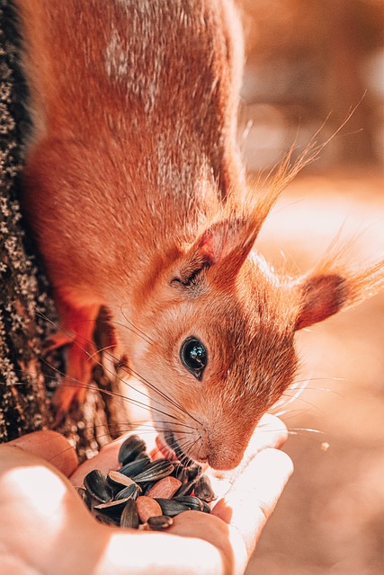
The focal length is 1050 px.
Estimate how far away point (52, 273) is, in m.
0.39
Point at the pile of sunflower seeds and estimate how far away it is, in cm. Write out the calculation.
Position in the image: (145, 490)
Opposite edges: (80, 490), (211, 489)
Span in the image = sqrt((211 - 80)**2 + (490 - 489)**2) = 131 px
True span ~ 4.3 cm
Depth = focal length * true span / span in the image = 1050 * 4.3 / 131 = 34.5 cm
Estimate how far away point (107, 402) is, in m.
0.43
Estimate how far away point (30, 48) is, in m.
0.38
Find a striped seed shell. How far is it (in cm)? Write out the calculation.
Position in the image: (155, 471)
Opposite edges: (134, 480), (173, 464)
Span in the image = sqrt((173 - 134)**2 + (480 - 464)**2) = 42 px
True span ~ 1.4 cm
Depth = focal length * true span / span in the image = 1050 * 1.4 / 42 = 35.0 cm
